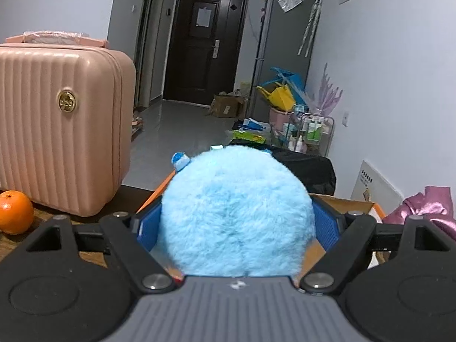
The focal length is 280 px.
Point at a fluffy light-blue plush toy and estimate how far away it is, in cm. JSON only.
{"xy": [236, 214], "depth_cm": 11.4}
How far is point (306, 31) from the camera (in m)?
2.71
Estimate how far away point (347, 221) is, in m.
0.10
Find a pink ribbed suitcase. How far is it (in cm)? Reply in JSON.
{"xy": [43, 128], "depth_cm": 29.2}
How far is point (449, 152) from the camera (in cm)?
75.1
